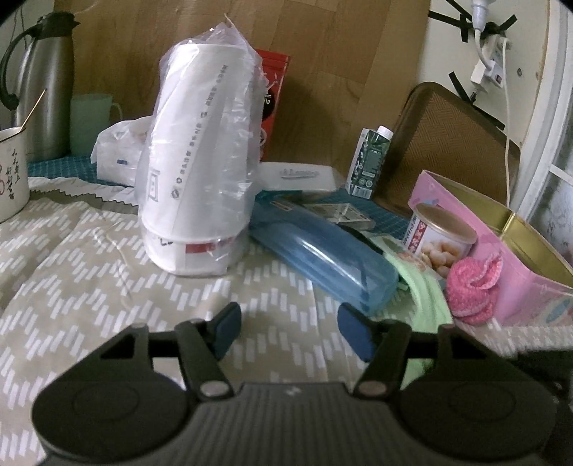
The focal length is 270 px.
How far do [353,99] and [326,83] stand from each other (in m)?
0.056

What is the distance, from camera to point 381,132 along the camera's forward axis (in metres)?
0.401

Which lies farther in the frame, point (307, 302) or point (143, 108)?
point (143, 108)

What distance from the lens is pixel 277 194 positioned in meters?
0.236

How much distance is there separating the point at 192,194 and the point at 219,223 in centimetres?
2.6

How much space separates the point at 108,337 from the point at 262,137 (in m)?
0.303

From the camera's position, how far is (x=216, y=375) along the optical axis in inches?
2.49

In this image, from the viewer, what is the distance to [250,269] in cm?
19.7

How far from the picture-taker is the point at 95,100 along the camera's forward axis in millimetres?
285

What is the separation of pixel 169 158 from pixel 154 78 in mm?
370

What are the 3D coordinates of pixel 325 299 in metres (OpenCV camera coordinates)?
(0.023, 0.039, 0.191)

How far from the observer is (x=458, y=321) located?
198 millimetres

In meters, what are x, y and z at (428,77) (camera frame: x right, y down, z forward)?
(0.262, -0.325, 0.390)

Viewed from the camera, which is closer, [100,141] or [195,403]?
[195,403]

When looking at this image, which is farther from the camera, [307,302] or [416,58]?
[416,58]

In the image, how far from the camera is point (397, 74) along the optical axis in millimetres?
379

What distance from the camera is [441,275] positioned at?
0.255 m

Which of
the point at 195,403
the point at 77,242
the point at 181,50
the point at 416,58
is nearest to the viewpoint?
the point at 195,403

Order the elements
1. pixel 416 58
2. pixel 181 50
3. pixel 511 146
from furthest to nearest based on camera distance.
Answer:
pixel 511 146
pixel 416 58
pixel 181 50

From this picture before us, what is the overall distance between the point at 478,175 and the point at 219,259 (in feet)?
1.836

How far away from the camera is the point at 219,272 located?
7.06 inches

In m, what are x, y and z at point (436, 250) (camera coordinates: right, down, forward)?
(0.148, 0.004, 0.249)
